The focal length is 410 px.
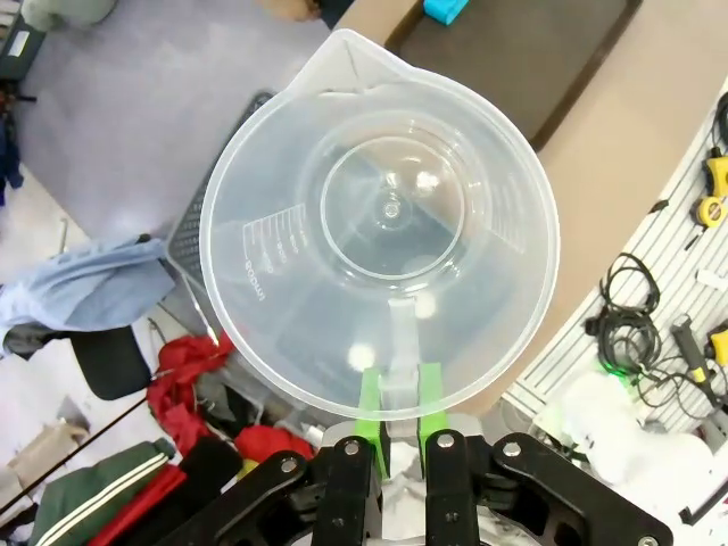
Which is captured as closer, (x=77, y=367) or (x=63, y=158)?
(x=63, y=158)

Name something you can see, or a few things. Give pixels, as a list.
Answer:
- beaker (381,222)

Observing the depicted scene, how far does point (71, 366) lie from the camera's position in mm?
2141

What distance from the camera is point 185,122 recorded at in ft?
5.34

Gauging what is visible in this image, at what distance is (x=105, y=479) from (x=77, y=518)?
168 mm

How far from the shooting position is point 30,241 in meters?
1.99

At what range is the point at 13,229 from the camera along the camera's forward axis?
6.602ft

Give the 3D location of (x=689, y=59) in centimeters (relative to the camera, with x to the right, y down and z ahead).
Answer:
(56.2, -38.4, 48.6)

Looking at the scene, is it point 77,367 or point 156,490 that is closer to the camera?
point 156,490

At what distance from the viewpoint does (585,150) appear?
57.2 cm

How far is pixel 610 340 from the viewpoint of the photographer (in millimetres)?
740

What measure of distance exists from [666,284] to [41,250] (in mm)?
2937

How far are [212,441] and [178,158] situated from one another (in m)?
1.24

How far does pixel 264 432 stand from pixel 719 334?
166.6 cm

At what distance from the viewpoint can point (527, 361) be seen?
0.67 metres

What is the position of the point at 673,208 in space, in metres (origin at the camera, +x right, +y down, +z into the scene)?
(0.623, -0.144, 0.673)

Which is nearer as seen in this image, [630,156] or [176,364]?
[630,156]

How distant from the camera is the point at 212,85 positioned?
5.159ft
